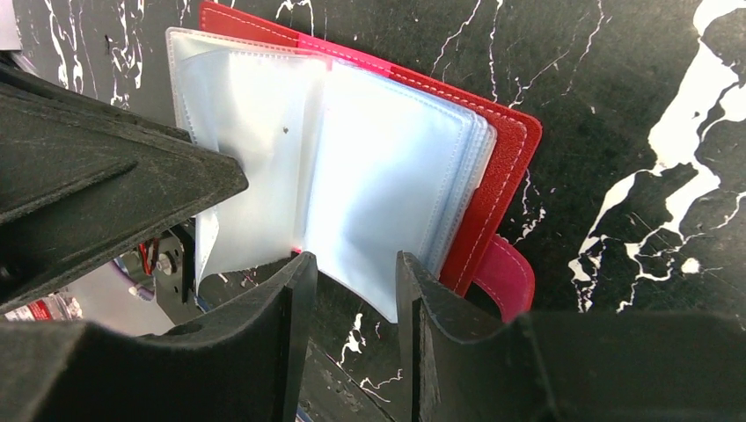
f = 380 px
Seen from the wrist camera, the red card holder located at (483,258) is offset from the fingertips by 4.7cm to the right.
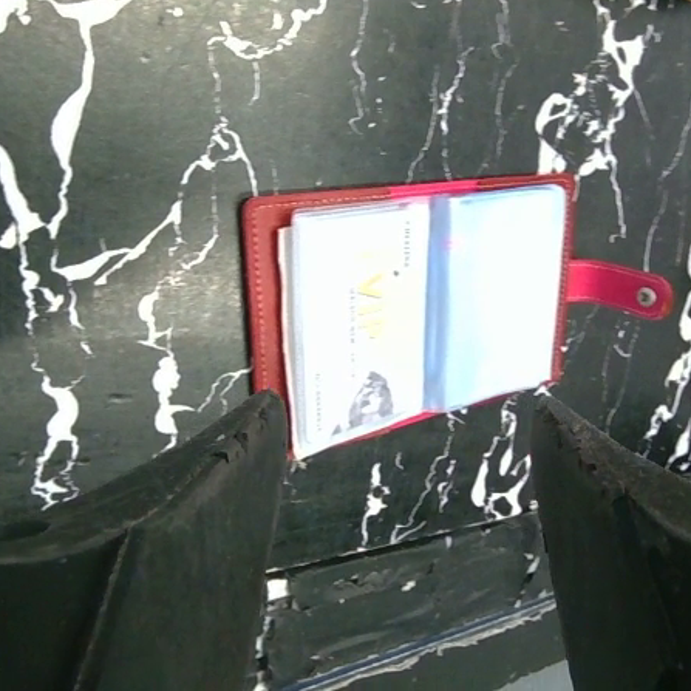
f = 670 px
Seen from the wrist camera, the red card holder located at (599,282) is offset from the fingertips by 9.3cm to the right.
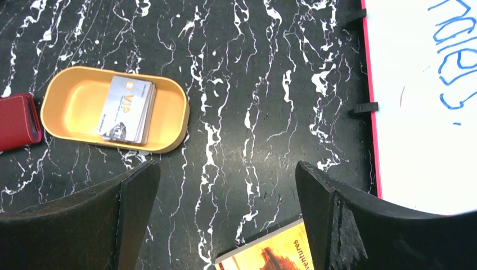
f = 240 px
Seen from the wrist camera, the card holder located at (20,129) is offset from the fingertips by 29.3cm to the left.
